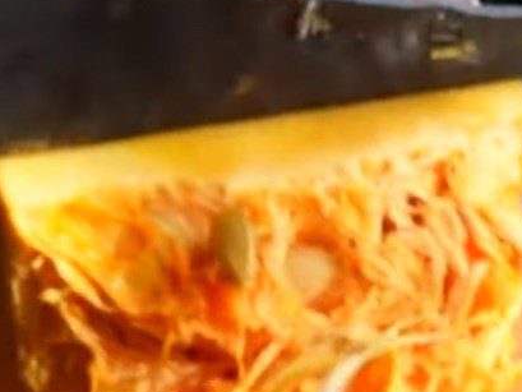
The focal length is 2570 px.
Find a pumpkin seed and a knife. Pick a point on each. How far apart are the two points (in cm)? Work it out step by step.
Pumpkin seed: pixel (235, 245), depth ≈ 50.3 cm
Knife: pixel (167, 46), depth ≈ 50.2 cm
Difference across the image ≈ 4.1 cm
Depth difference = 50.3 - 50.2 = 0.1 cm
Straight-line distance = √(difference across the image² + depth difference²) = √(4.1² + 0.1²) = 4.1 cm
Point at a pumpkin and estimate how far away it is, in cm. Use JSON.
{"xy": [249, 332], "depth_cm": 50.7}
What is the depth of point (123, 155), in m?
0.508
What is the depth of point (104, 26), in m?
0.497
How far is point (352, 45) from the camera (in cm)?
51.0
